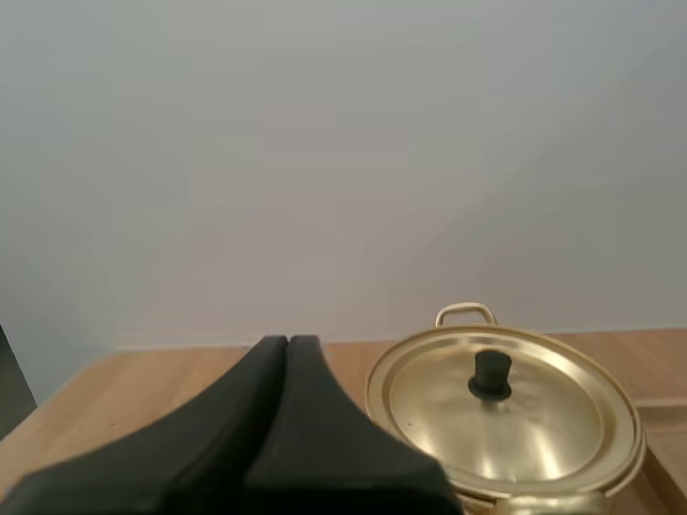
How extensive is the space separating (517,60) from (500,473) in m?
0.349

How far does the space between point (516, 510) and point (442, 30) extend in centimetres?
37.9

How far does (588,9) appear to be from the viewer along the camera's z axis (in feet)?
1.272

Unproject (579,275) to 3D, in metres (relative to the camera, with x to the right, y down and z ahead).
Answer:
(0.255, 0.020, 0.479)

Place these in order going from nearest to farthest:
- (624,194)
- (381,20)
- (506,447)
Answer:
(506,447), (381,20), (624,194)

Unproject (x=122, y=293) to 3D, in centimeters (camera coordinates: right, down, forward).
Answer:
(-26.5, 4.3, 53.1)

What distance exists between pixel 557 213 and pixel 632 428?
0.250m

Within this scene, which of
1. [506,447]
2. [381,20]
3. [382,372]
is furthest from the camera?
[381,20]

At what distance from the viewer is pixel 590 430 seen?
0.265 meters

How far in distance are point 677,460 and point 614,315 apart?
0.674 feet

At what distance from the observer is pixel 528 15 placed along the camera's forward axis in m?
0.392

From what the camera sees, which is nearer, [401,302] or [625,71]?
[625,71]

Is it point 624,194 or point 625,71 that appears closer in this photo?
point 625,71

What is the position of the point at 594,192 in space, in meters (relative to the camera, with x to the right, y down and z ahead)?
(0.253, -0.066, 0.446)

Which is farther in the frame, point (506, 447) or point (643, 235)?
point (643, 235)

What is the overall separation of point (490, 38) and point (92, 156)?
0.415m

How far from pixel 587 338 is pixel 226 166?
43.3cm

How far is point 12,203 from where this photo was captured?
1.632 feet

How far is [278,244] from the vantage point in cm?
49.2

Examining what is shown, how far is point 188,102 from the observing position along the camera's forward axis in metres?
0.441

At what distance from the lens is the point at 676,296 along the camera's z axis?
479mm

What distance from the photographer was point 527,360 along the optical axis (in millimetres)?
336

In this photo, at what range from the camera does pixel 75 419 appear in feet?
1.420
